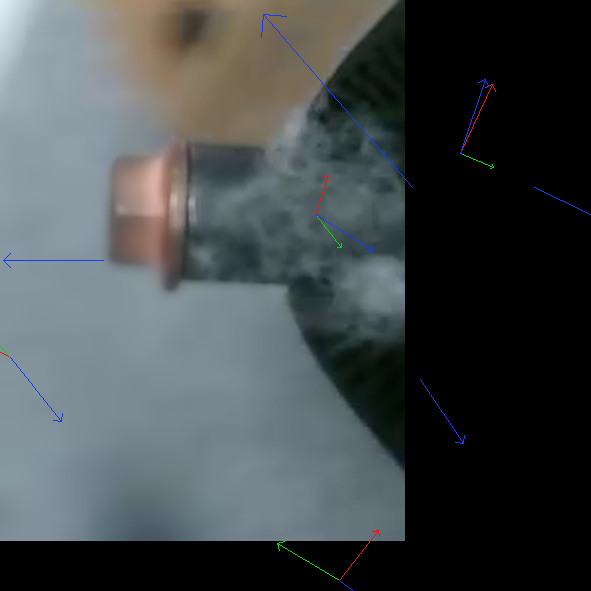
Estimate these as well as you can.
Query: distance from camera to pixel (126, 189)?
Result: 11.2 cm.
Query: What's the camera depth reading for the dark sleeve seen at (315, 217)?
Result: Maybe 11.1 cm.
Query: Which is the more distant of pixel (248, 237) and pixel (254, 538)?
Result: Pixel (254, 538), it's more distant.
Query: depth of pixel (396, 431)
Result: 10.2 cm or so.
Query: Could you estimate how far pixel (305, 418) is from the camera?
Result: It's roughly 30.4 cm from the lens.
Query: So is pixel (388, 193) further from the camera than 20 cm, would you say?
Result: No.
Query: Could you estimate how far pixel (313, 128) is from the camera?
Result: I'd estimate 11.6 cm.
